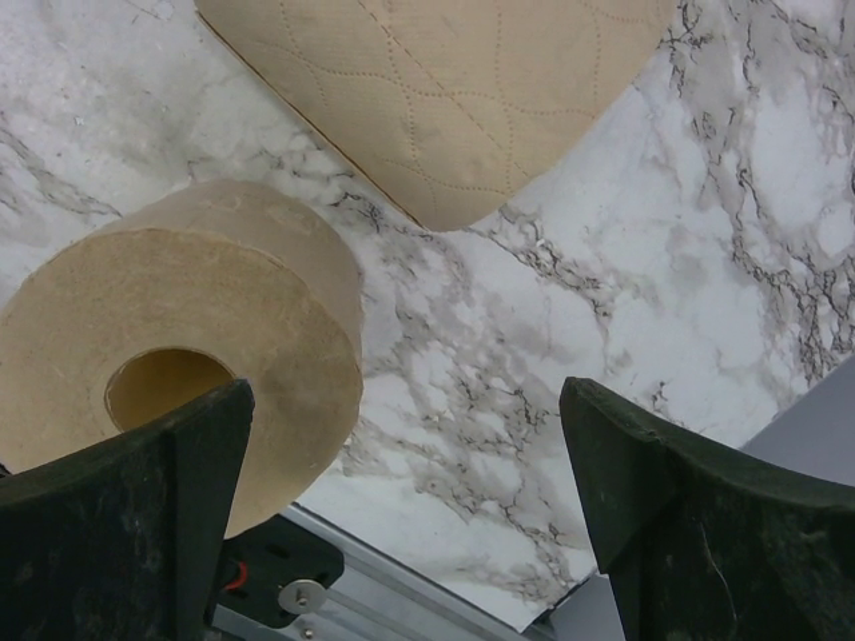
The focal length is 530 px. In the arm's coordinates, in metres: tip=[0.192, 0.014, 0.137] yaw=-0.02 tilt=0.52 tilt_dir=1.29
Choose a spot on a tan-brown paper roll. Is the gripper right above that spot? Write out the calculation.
Tan-brown paper roll: at (223, 281)
Where the gripper would land: (375, 268)
Offset right in the image ≈ -0.049 m
Offset up in the image ≈ 0.029 m, after correcting for the viewing angle (in raw pixels, the point is below the landing spot)
Image right, in the arm's axes = (cos(yaw), sin(yaw)) = (cos(-0.02), sin(-0.02)) = (1.000, -0.020)
Image up, in the arm's axes = (-sin(yaw), cos(yaw)) = (0.020, 1.000)
Move = offset right · image right + offset up · image up = -0.049 · (1.000, -0.020) + 0.029 · (0.020, 1.000) = (-0.048, 0.030) m
Target = tip + move = (0.192, 0.014) + (-0.048, 0.030) = (0.144, 0.044) m
Distance to move = √((-0.048)² + 0.030²) = 0.057 m
Lined up (within 0.02 m)? 0.057 ≥ 0.02, so no
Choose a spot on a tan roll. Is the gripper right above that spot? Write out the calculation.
Tan roll: at (452, 100)
Where the gripper would land: (375, 268)
Offset right in the image ≈ 0.017 m
Offset up in the image ≈ 0.076 m
Image right, in the arm's axes = (cos(yaw), sin(yaw)) = (cos(-0.02), sin(-0.02)) = (1.000, -0.020)
Image up, in the arm's axes = (-sin(yaw), cos(yaw)) = (0.020, 1.000)
Move = offset right · image right + offset up · image up = 0.017 · (1.000, -0.020) + 0.076 · (0.020, 1.000) = (0.019, 0.076) m
Target = tip + move = (0.192, 0.014) + (0.019, 0.076) = (0.211, 0.090) m
Distance to move = √(0.019² + 0.076²) = 0.078 m
Lined up (within 0.02 m)? 0.078 ≥ 0.02, so no
